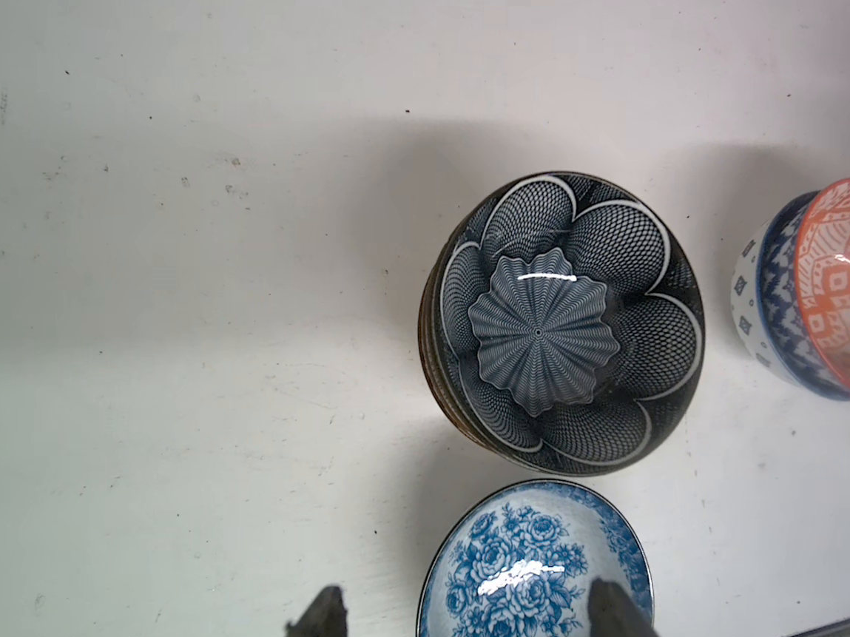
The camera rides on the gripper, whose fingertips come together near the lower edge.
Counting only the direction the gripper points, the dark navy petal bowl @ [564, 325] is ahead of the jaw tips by 15.3 cm.
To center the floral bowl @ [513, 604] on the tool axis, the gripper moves 2.1 cm to the right and 16.7 cm down.
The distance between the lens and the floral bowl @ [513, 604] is 27.7 cm.
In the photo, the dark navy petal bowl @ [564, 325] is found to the right of the gripper.
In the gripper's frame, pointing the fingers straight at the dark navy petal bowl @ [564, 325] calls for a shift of 4.3 cm to the right and 2.1 cm down.
